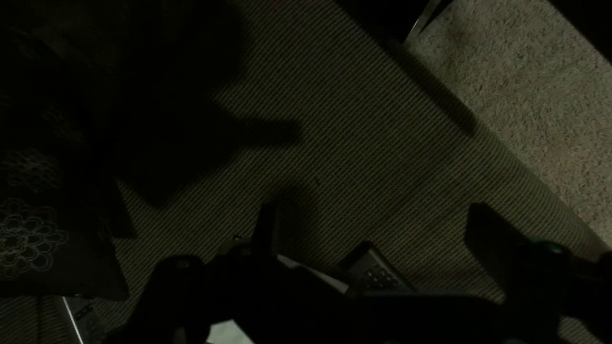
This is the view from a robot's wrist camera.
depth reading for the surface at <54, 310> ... 20.3 in
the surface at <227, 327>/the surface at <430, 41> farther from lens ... the surface at <430, 41>
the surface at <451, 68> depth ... 32.6 in
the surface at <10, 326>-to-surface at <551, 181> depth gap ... 11.6 in
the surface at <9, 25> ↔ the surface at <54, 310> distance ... 16.0 in
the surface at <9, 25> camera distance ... 18.9 in
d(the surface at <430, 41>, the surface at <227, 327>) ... 29.4 in
